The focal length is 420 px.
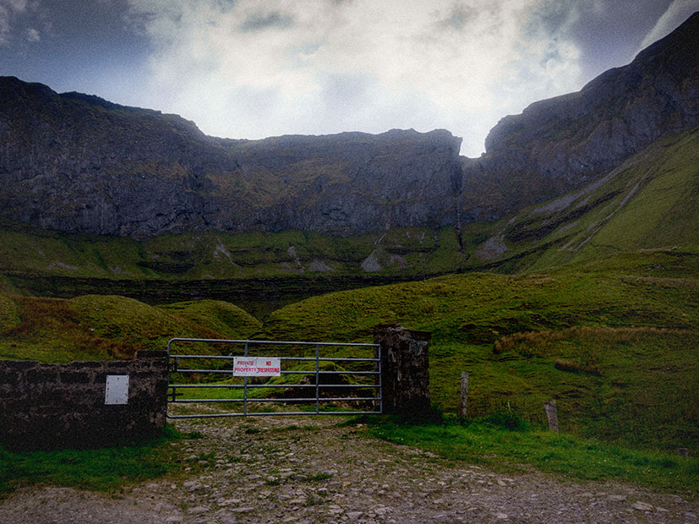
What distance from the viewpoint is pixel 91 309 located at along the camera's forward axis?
46.8 metres

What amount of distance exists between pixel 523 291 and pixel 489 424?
34.4m

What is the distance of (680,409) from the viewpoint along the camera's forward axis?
1358 centimetres

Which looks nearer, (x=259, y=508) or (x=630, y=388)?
(x=259, y=508)

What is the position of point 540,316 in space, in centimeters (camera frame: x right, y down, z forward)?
(1445, 417, 3241)

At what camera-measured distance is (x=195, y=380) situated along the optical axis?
3816cm

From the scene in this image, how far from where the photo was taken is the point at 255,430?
1063 cm

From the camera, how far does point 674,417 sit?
13.3m

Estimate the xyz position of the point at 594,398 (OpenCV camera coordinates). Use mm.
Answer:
(9694, 5433, 17017)

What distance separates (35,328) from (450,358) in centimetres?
3672

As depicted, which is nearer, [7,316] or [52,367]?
[52,367]

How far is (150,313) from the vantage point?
55.7 metres

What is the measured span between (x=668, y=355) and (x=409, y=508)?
21127 millimetres

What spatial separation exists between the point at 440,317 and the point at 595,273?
2274cm

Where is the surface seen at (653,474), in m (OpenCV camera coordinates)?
(5.35, 3.75, 7.60)

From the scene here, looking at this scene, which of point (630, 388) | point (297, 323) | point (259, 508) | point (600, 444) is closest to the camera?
point (259, 508)

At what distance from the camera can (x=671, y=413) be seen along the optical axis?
13.6 metres

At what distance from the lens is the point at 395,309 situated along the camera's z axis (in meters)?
45.6

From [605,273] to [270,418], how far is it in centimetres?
4724

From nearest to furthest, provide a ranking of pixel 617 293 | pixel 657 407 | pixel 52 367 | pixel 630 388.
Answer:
pixel 52 367 → pixel 657 407 → pixel 630 388 → pixel 617 293

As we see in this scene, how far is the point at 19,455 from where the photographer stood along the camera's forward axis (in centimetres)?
704

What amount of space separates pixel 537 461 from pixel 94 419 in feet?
28.6

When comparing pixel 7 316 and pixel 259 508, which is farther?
pixel 7 316
